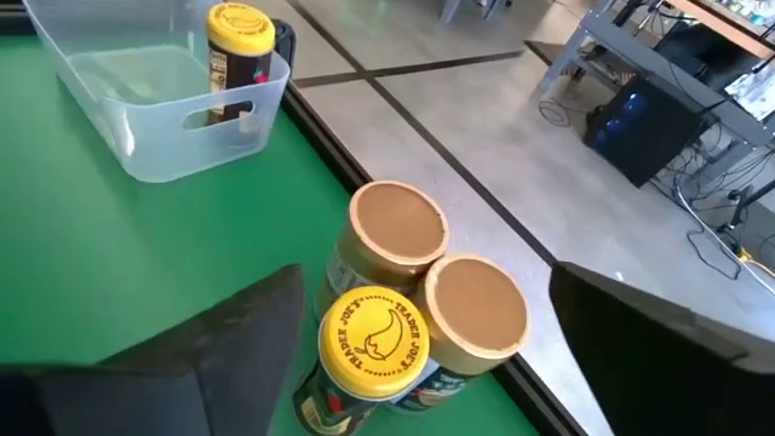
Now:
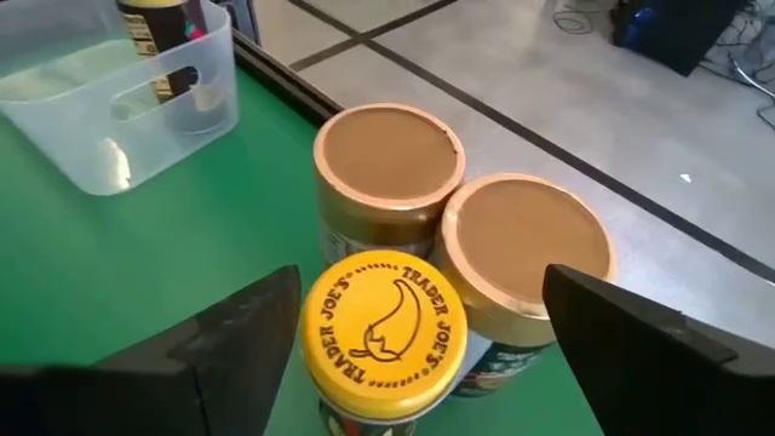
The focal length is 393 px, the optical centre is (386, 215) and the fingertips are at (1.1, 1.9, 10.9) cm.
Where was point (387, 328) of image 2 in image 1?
[380, 339]
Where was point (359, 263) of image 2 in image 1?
[368, 293]
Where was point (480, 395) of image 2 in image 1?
[417, 409]
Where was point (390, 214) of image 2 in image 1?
[392, 265]
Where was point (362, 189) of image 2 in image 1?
[378, 243]
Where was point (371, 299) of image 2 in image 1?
[372, 318]
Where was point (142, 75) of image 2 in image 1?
[212, 101]
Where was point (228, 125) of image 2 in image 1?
[257, 147]
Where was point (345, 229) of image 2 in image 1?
[357, 266]
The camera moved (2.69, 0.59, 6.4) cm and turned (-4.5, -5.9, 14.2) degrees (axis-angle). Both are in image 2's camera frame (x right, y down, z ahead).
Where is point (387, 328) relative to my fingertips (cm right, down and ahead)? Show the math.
Same point in image 1: (380, 339)
Lens distortion: small
Corrected for the turn = (380, 339) rotated by (4.5, 5.9, -14.2) degrees = (446, 300)
Disparity in x = 446 - 387 = 59 px
Pixels from centre = 446 - 386 = 60 px
Depth = (focal length * move right - pixels from centre * move ahead) / disparity = (393 * 2.69 - 60 * 6.4) / 59 = (1057.17 - 384) / 59 = 673.17 / 59 = 11.4 cm
Right of the camera = (x - centre x) * depth / focal length = (387 - 386) * 11.4 / 393 = 0.0 cm
Down from the camera = (y - centre y) * depth / focal length = (328 - 215) * 11.4 / 393 = 3.3 cm
From the fingertips = (right, down, depth) - fingertips = (0.0, 3.3, 11.4) - (1.1, 1.9, 10.9) = (-1.1, 1.4, 0.5) cm
Is that point where the fingertips would close? maybe
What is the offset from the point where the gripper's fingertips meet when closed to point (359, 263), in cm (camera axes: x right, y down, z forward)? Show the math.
Same point in image 1: (368, 293)
Lens distortion: small
Corrected for the turn = (368, 293) rotated by (4.5, 5.9, -14.2) degrees = (424, 259)
Disparity in x = 424 - 359 = 65 px
Pixels from centre = 424 - 386 = 38 px
Depth = (focal length * move right - pixels from centre * move ahead) / disparity = (393 * 2.69 - 38 * 6.4) / 65 = (1057.17 - 243.2) / 65 = 813.97 / 65 = 12.5 cm
Right of the camera = (x - centre x) * depth / focal length = (359 - 386) * 12.5 / 393 = -0.9 cm
Down from the camera = (y - centre y) * depth / focal length = (263 - 215) * 12.5 / 393 = 1.5 cm
From the fingertips = (right, down, depth) - fingertips = (-0.9, 1.5, 12.5) - (1.1, 1.9, 10.9) = (-2.0, -0.4, 1.6) cm
Is that point where the fingertips would close? no
